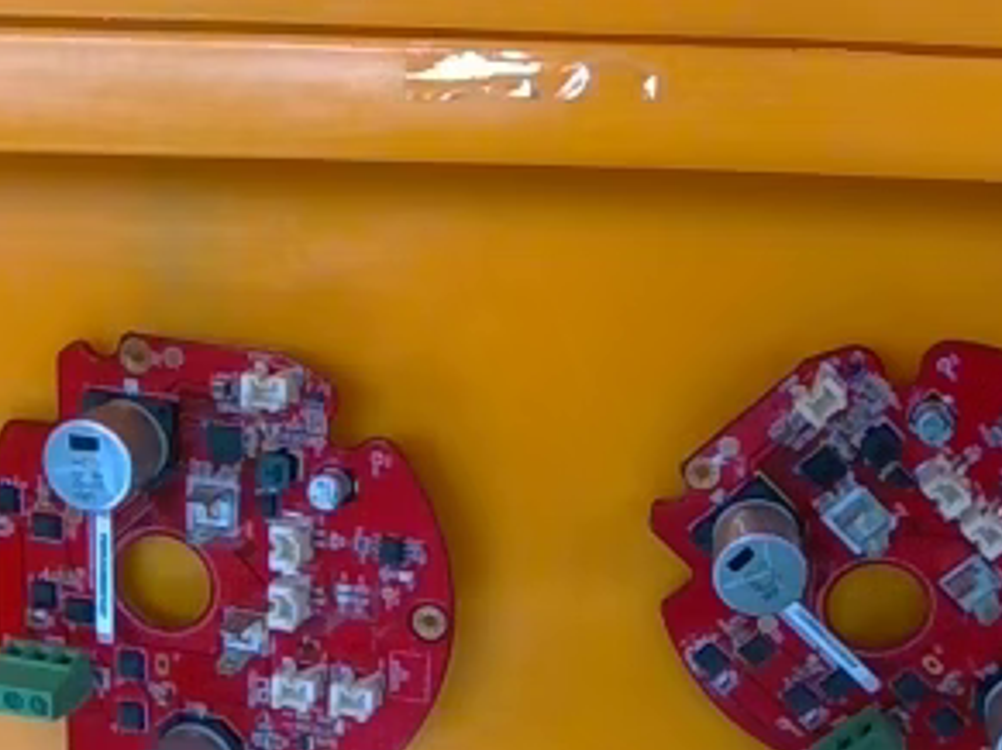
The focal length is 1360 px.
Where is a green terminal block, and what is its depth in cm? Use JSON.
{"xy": [22, 676], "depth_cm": 24.7}
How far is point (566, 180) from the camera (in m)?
0.23
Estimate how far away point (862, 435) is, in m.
0.24
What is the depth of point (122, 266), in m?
0.24
